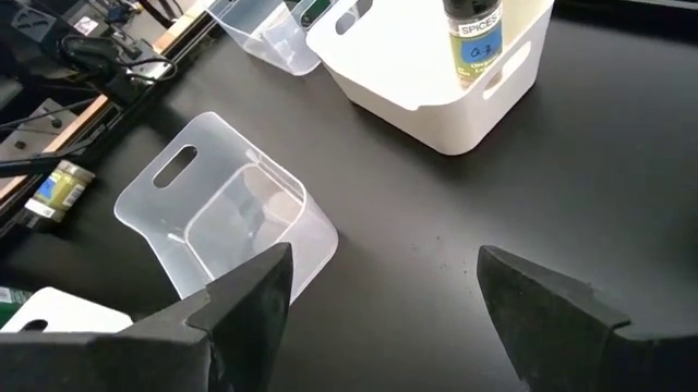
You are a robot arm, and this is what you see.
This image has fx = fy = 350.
Let me know the depth of the dark-lidded jar near (477, 38). [inches] No need to be exact. Say it as you would aloud.
Twelve inches
Is the spot at (465, 212) less than 30 inches away from where the picture was taken? (yes/no)
Yes
Looking at this photo, is the spot at (419, 43) or the spot at (413, 172) farther from where the picture was taken?
The spot at (419, 43)
Can you tell me which is farther away, the spot at (323, 265) or the spot at (130, 293)?
The spot at (130, 293)
What's the depth to the spot at (353, 254) (inches)? No need to be exact. Say it as you would aloud.
Thirteen inches
What depth does the camera see the spot at (544, 155) at (inches)? No need to be exact. Say it as you would aloud.
Twelve inches
